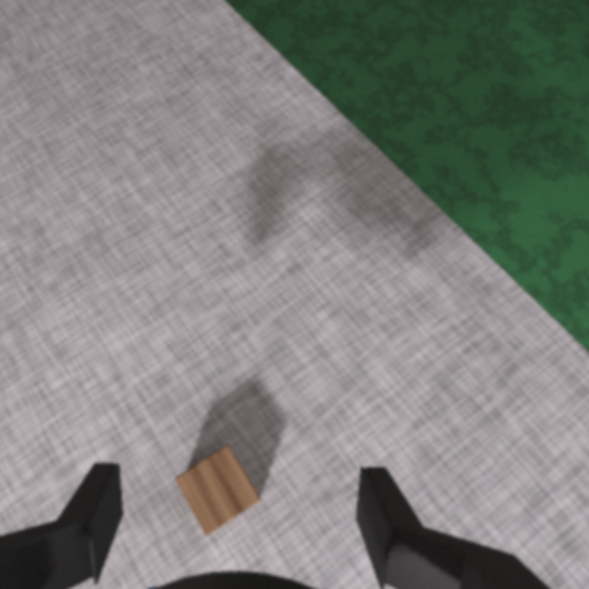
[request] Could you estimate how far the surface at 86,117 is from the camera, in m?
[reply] It's about 0.345 metres away.
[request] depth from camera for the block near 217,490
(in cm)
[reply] Somewhere near 21.7 centimetres.
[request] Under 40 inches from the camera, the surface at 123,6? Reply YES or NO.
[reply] YES
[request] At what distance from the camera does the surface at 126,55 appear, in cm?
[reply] Its depth is about 37.4 centimetres.
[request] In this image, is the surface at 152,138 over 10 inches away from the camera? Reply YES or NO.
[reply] YES
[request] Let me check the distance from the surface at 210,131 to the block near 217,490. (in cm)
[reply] That's roughly 26.2 centimetres.
